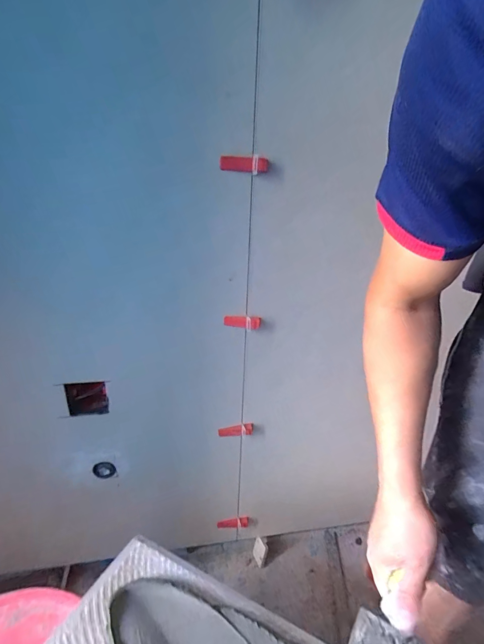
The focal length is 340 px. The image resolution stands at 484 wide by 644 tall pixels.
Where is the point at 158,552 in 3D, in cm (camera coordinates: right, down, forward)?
(-13.1, 36.1, 53.1)

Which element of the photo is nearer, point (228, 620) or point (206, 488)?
point (228, 620)

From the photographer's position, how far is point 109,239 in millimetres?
589

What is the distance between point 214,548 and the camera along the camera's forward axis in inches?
34.99

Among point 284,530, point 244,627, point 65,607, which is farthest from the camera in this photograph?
point 284,530

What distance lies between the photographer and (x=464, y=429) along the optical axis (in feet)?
1.468

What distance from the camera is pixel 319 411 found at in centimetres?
73.9

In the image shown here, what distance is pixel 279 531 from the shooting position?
87.2 centimetres

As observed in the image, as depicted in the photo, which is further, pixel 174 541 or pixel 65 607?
pixel 174 541

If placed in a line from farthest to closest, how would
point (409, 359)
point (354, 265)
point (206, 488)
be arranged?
1. point (206, 488)
2. point (354, 265)
3. point (409, 359)

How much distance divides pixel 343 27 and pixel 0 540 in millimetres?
1179

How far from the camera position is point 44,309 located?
0.651 metres

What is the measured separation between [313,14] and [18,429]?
0.928 meters

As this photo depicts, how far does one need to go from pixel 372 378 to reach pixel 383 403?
31 mm

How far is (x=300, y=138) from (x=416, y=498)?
0.538 meters

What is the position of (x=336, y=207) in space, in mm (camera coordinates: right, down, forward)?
(176, -215, 634)

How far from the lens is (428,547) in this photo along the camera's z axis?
35.2 cm

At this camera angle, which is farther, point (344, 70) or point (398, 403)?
point (344, 70)

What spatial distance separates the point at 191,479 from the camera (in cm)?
77.6

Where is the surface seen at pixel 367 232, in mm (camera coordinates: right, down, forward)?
(246, -176, 662)

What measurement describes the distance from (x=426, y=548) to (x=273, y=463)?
446 mm

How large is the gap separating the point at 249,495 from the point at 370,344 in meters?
0.570

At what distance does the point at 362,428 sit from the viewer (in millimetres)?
741
